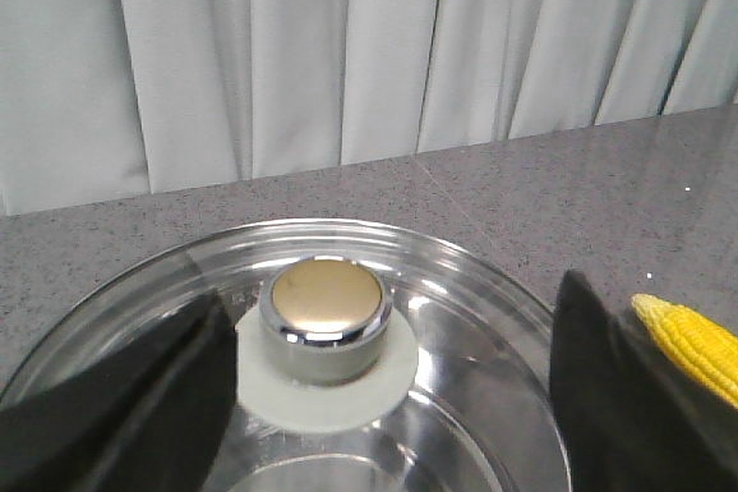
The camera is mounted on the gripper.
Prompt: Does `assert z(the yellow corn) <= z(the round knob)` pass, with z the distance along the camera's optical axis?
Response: no

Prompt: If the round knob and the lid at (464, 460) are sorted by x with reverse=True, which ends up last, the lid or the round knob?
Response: the round knob

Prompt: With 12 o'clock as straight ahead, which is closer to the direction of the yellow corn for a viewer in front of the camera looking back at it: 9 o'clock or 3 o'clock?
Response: 9 o'clock

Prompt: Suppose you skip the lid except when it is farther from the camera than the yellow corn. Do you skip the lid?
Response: yes

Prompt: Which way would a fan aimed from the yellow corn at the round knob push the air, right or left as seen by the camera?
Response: left

